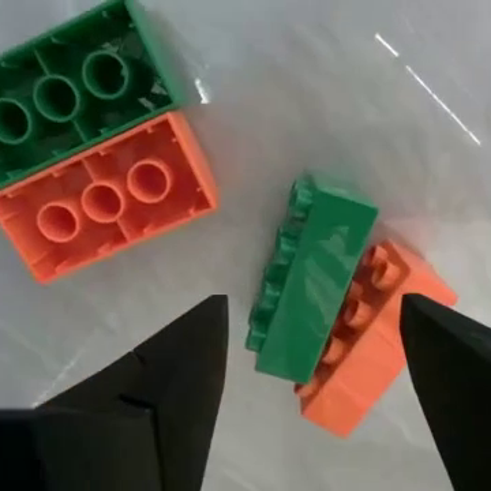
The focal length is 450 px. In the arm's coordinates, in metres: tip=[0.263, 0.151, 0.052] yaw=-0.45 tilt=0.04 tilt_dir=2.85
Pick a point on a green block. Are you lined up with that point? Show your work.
Green block: pixel (307, 281)
Where the gripper would land: (322, 275)
Error right in the image: about -0.005 m
Error up in the image: about -0.002 m
Image right, in the arm's axes = (cos(yaw), sin(yaw)) = (cos(-0.45), sin(-0.45)) = (0.900, -0.435)
Image up, in the arm's axes = (-sin(yaw), cos(yaw)) = (0.435, 0.900)
Move = error right * image right + error up * image up = -0.005 * (0.900, -0.435) + (-0.002) * (0.435, 0.900) = (-0.005, 0.000) m
New position = tip + move = (0.263, 0.151) + (-0.005, 0.000) = (0.258, 0.151) m
Length of the move = sqrt((-0.005)^2 + 0.000^2) = 0.005 m
Lined up (within 0.02 m)? 0.005 < 0.02, so yes
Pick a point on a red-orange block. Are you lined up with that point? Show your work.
Red-orange block: pixel (375, 341)
Where the gripper would land: (322, 275)
Error right in the image: about 0.018 m
Error up in the image: about -0.023 m
Image right, in the arm's axes = (cos(yaw), sin(yaw)) = (cos(-0.45), sin(-0.45)) = (0.900, -0.435)
Image up, in the arm's axes = (-sin(yaw), cos(yaw)) = (0.435, 0.900)
Move = error right * image right + error up * image up = 0.018 * (0.900, -0.435) + (-0.023) * (0.435, 0.900) = (0.006, -0.029) m
New position = tip + move = (0.263, 0.151) + (0.006, -0.029) = (0.269, 0.122) m
Length of the move = sqrt(0.006^2 + (-0.029)^2) = 0.030 m
Lined up (within 0.02 m)? 0.030 >= 0.02, so no
